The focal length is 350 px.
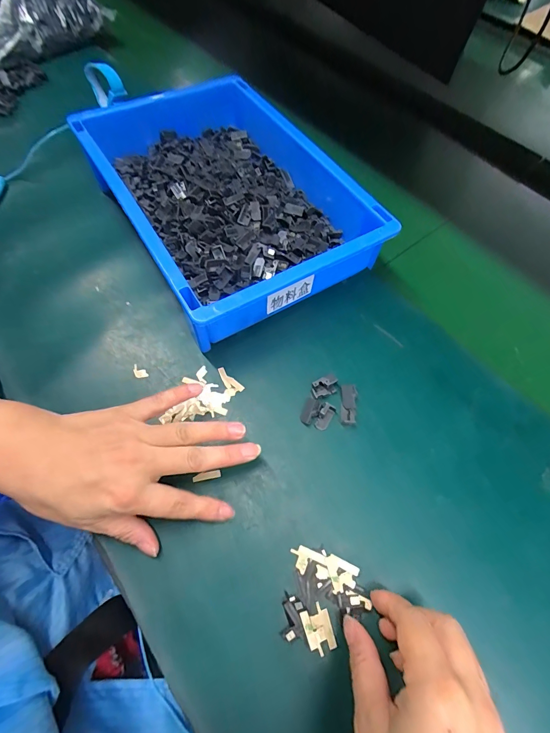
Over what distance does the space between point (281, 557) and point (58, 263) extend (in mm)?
377

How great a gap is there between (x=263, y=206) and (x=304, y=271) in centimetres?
12.7

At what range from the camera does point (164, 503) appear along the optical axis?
9.43 inches

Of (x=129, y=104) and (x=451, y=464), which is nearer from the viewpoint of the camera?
(x=451, y=464)

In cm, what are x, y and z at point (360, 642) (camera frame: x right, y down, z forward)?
(5.1, 16.3, 20.6)

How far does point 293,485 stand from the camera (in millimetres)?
276

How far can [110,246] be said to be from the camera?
0.396 m

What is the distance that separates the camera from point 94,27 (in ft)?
2.040

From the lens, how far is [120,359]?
0.324m

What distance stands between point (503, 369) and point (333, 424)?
0.176 m

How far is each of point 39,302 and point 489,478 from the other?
0.451 metres

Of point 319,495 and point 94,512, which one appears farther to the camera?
point 319,495

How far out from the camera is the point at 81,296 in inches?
14.32

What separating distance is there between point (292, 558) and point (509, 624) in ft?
0.496

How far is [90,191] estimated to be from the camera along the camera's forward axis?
1.410ft

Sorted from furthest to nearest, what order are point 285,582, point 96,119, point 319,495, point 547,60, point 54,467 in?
point 547,60, point 96,119, point 319,495, point 285,582, point 54,467

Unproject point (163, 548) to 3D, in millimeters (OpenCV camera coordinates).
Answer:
(-82, 134, 256)

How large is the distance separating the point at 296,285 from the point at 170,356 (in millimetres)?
135

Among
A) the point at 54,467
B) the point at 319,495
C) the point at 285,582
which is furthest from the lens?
the point at 319,495

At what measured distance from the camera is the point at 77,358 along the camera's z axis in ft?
1.079

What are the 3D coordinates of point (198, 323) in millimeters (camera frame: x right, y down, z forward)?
(-58, -33, 264)

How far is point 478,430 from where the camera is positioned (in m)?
0.297

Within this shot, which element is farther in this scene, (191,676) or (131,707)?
(131,707)
